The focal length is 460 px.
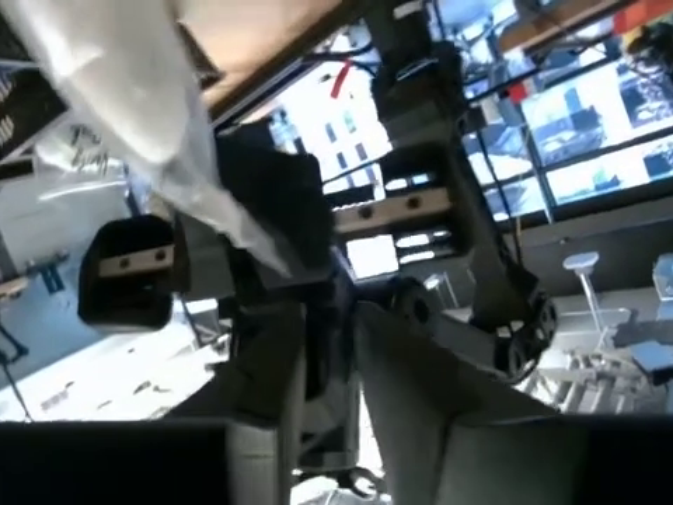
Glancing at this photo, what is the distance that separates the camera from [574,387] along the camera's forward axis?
3262mm

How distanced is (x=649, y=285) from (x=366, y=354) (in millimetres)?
4214

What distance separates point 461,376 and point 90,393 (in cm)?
448.9

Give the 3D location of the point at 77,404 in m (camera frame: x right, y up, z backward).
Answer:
(-2.220, -1.306, -3.733)

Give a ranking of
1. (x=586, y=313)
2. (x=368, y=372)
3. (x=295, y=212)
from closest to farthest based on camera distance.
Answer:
(x=368, y=372), (x=295, y=212), (x=586, y=313)

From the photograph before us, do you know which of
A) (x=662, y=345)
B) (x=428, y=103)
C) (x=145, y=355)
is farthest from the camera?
(x=145, y=355)

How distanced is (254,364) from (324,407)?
0.621 feet

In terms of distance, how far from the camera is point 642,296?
355.5 cm

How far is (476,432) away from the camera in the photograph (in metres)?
0.054

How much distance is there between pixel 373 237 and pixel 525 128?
4117 mm

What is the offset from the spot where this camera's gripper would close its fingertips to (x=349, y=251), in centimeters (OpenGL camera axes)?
(0.5, 1.8, -9.9)

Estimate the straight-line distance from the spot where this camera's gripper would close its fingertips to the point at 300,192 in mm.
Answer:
93

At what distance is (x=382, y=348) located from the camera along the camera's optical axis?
84 millimetres

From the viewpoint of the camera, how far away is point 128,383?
4.052 meters

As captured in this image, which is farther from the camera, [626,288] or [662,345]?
[626,288]

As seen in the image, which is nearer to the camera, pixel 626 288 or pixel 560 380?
pixel 560 380

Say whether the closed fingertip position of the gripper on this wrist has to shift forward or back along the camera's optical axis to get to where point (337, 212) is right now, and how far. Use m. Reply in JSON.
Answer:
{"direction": "forward", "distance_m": 0.092}

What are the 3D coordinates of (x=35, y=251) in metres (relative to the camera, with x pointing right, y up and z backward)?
(-2.442, 0.006, -3.497)

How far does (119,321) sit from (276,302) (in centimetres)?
7.6

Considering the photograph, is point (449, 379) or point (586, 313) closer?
point (449, 379)

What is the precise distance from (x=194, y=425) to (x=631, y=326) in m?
3.864

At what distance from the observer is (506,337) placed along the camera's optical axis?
0.479m

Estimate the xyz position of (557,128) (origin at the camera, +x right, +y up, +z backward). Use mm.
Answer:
(1743, 988, -3787)

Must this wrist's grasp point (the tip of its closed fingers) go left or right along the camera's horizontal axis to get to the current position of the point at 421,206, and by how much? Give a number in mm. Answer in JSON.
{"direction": "right", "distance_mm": 35}

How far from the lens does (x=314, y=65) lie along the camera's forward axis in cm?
57.5

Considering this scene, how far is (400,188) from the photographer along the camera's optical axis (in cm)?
20.9

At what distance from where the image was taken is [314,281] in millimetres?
199
